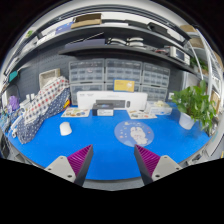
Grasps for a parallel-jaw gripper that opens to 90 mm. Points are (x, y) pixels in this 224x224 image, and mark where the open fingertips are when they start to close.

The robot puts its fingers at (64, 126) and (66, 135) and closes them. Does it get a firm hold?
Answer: No

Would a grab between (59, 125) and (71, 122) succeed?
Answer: No

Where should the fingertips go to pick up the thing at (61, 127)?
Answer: [[59, 130], [72, 127]]

